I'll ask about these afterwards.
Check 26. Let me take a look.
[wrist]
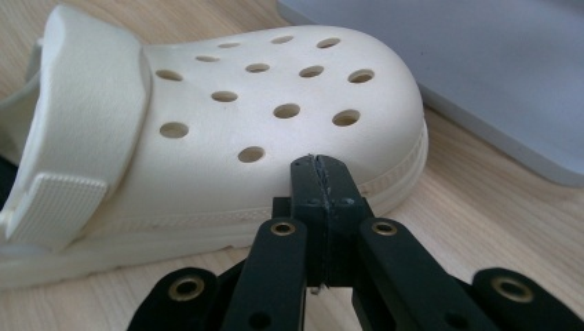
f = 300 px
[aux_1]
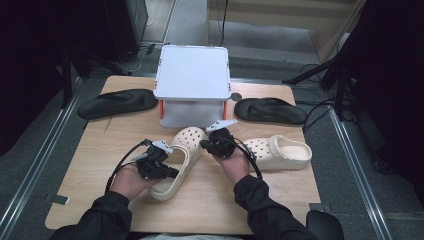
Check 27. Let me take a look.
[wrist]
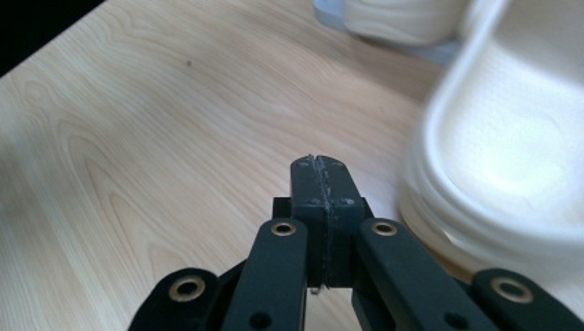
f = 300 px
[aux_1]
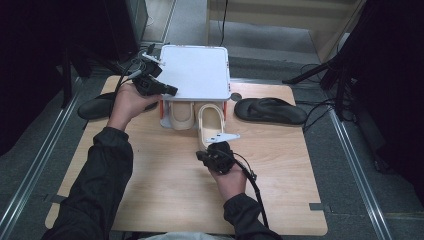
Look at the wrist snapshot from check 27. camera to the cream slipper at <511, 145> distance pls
16.2 centimetres
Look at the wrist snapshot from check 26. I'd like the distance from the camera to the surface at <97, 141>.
9.3 centimetres
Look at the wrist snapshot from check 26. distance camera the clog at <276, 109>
13.1 centimetres
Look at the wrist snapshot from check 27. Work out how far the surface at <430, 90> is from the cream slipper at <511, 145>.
5.9 centimetres
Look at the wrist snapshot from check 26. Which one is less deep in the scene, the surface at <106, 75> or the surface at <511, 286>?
the surface at <511, 286>
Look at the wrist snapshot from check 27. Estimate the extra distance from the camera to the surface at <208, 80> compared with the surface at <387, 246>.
18.6 centimetres
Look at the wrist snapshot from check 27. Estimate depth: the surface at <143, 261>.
18.5 centimetres
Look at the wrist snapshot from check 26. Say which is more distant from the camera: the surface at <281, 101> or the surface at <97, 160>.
the surface at <281, 101>
